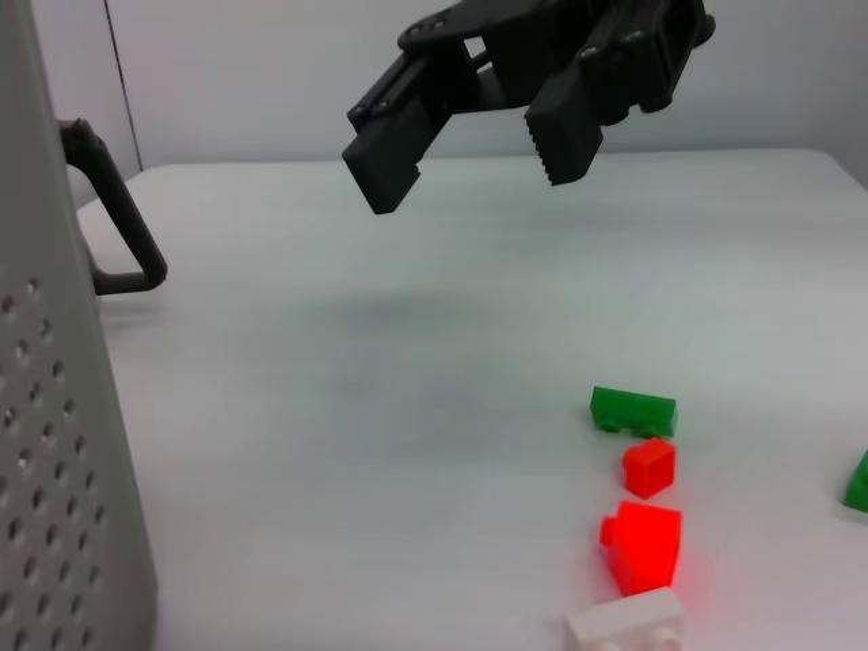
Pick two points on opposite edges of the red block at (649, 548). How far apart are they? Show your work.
Real size ≈ 2.3 cm
Edge pixels: (602, 548), (680, 548)
Apparent size = 680 - 602 = 78 px
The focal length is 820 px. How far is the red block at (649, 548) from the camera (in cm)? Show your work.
Distance from the camera = focal length × real size / apparent size = 820 × 2.3 / 78 = 24.2 cm
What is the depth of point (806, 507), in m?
0.283
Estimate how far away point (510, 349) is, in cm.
39.9
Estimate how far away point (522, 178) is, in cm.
66.0
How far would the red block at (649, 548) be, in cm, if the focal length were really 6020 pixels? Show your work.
Distance from the camera = focal length × real size / apparent size = 6020 × 2.3 / 78 = 177.5 cm
